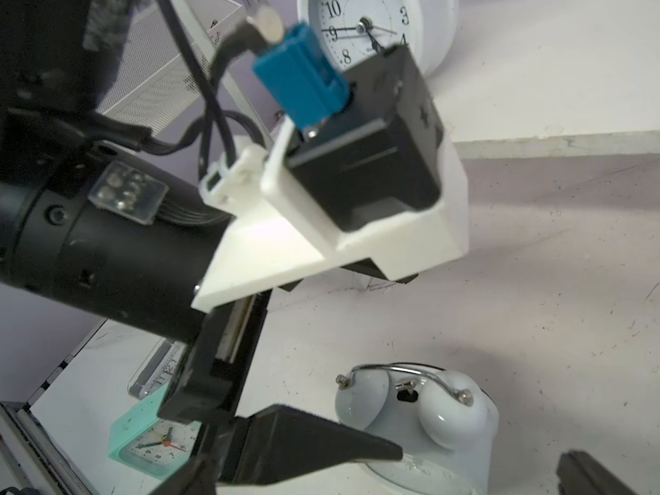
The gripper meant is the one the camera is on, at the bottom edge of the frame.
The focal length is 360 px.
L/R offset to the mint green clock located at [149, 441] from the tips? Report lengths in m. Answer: 0.196 left
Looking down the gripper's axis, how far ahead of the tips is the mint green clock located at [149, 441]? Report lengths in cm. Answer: 14.2
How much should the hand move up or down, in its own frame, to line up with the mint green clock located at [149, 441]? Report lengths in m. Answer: 0.165 down
